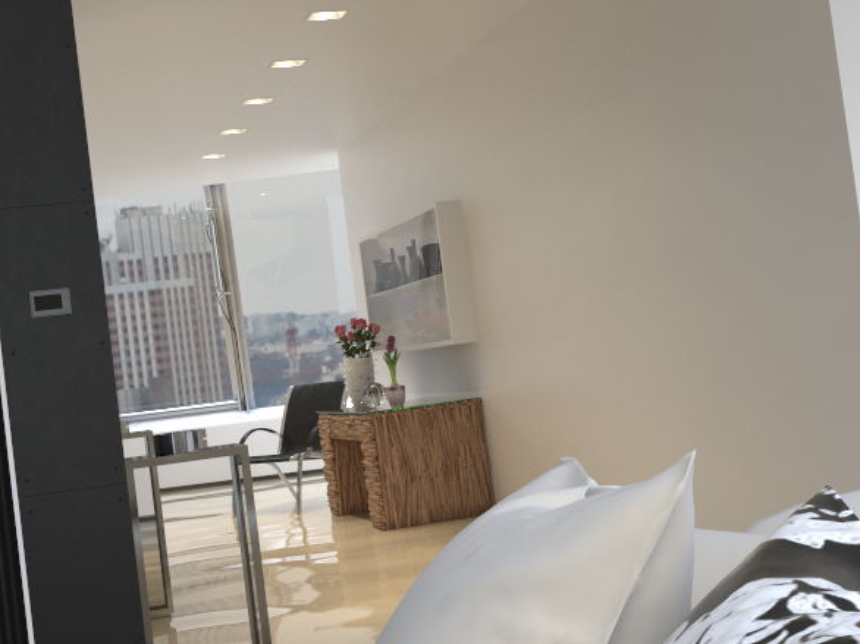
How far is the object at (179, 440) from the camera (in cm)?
372.9
